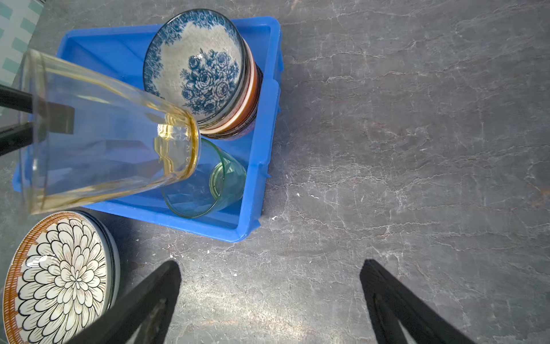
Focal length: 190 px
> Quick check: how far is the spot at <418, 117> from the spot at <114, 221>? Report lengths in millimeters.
Approximately 510mm.
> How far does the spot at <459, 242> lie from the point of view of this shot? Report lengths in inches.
Approximately 9.0in.
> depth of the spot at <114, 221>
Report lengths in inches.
Approximately 13.4in.
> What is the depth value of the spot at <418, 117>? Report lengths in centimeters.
Approximately 26.4cm.
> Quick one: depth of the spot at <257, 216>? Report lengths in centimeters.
Approximately 25.9cm.
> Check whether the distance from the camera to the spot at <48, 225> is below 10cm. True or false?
False.
